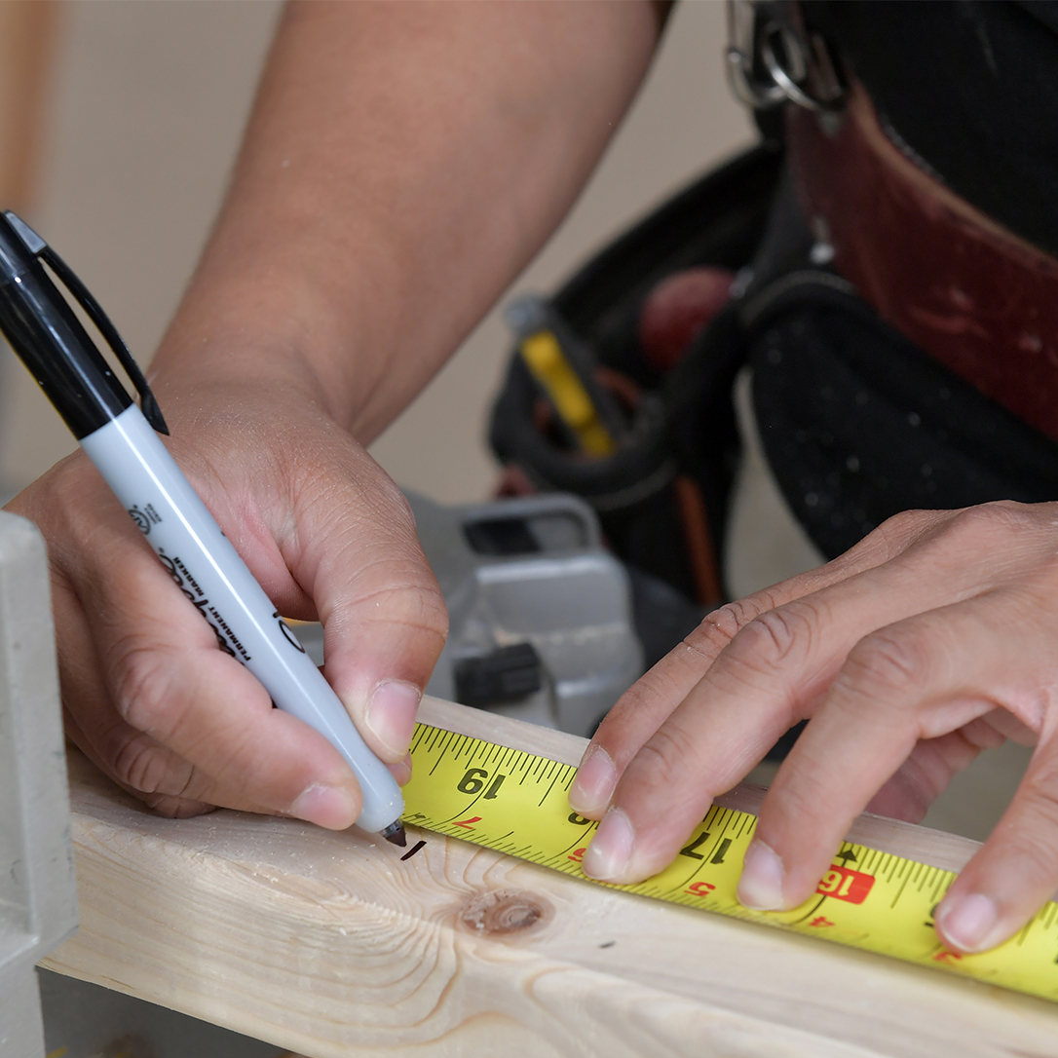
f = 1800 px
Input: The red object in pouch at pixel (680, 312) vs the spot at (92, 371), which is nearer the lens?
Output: The spot at (92, 371) is closer.
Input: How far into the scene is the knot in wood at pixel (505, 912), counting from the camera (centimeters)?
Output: Looks like 33.5 cm.
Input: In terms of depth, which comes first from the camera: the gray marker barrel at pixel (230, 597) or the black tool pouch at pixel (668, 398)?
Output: Going with the gray marker barrel.
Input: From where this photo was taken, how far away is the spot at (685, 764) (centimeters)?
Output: 34.3 cm or so.
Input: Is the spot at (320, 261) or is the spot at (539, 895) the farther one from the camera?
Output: The spot at (320, 261) is more distant.
